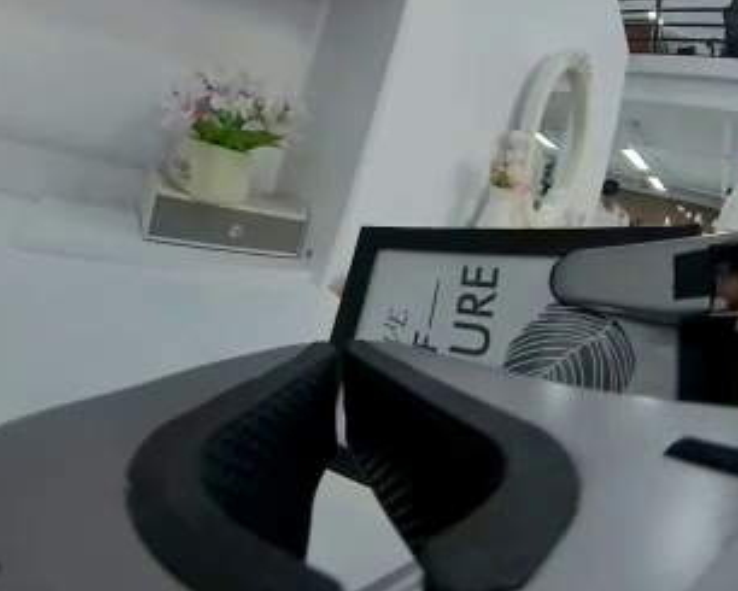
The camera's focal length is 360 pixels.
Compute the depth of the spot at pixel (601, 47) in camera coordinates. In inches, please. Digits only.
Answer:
51.7
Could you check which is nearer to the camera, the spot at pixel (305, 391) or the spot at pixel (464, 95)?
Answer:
spot at pixel (305, 391)
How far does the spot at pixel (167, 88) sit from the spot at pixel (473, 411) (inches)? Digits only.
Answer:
24.7
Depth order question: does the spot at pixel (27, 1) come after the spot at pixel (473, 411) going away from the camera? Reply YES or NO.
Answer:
YES.
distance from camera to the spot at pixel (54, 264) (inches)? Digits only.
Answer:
12.4
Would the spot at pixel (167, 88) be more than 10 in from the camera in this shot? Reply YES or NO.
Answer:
YES.
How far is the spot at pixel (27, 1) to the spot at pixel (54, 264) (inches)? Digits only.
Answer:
16.1
